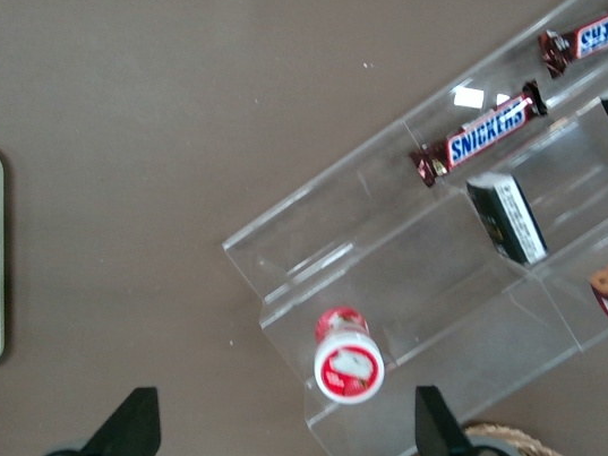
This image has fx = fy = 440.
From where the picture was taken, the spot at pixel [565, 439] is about 52.7 centimetres away.
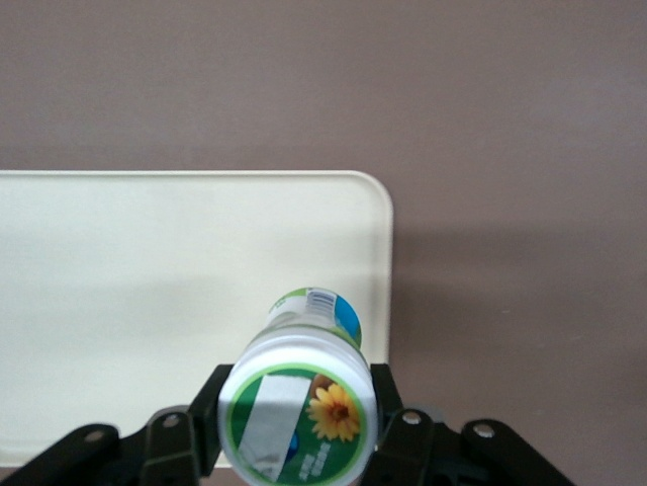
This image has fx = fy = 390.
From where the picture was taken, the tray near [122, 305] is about 33.8 centimetres away.
